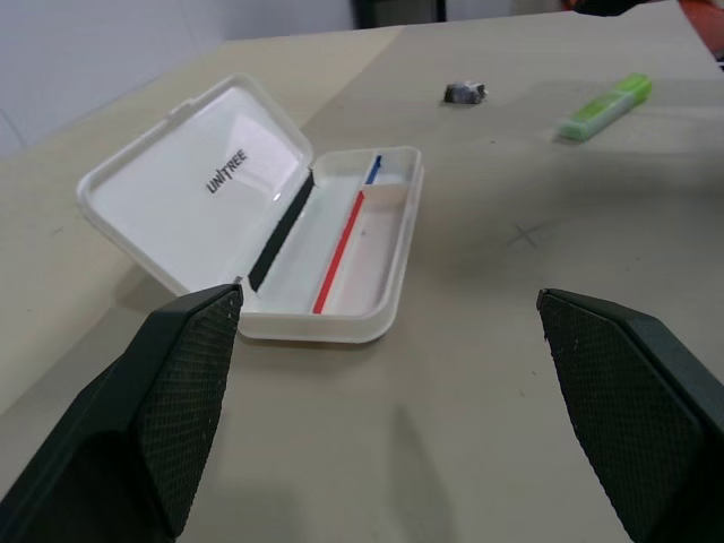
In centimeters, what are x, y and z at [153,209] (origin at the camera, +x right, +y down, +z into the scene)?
(-11.1, -3.4, 23.6)

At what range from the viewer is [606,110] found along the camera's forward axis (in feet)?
1.21

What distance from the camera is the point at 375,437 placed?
7.49 inches

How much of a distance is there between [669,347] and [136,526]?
0.08 m

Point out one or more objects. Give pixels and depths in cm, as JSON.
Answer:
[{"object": "lime-green marker", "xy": [605, 106], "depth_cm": 37.0}]

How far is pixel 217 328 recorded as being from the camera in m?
0.09

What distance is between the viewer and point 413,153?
0.35 metres

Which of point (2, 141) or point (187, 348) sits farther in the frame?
point (2, 141)

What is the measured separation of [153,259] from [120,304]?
0.307 ft

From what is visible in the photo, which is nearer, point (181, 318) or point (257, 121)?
point (181, 318)

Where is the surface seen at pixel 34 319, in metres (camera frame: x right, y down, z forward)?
(-0.216, 0.031, 0.290)

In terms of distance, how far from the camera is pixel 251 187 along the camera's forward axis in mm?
304

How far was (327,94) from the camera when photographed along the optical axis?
0.54 meters

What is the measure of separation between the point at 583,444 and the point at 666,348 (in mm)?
27

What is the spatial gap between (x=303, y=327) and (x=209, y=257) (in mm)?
73

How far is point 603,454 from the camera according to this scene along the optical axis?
3.05 inches

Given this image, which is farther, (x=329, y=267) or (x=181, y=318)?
(x=329, y=267)

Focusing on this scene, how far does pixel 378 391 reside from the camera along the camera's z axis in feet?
0.68
